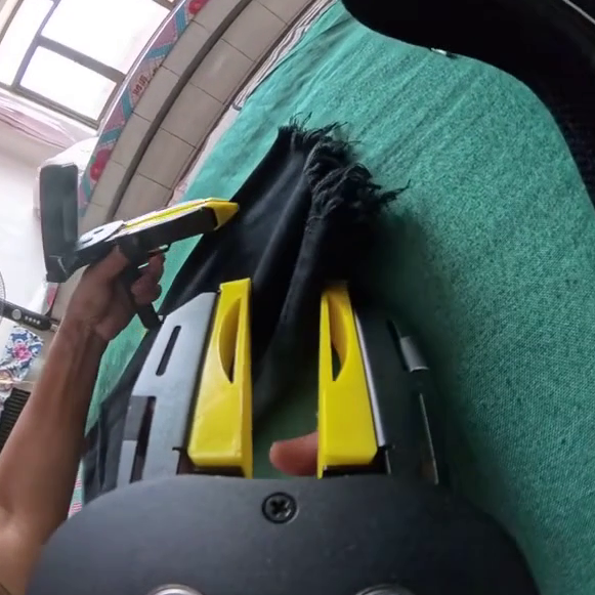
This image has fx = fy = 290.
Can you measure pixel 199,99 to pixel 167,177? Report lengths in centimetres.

Approximately 92.2 centimetres.

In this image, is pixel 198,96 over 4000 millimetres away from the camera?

No.

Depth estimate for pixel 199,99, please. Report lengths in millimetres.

Approximately 2402 millimetres.

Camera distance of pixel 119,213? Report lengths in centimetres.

Approximately 285.8 centimetres.

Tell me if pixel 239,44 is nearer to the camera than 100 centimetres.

No.

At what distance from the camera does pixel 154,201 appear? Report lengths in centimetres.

Approximately 295.3 centimetres.

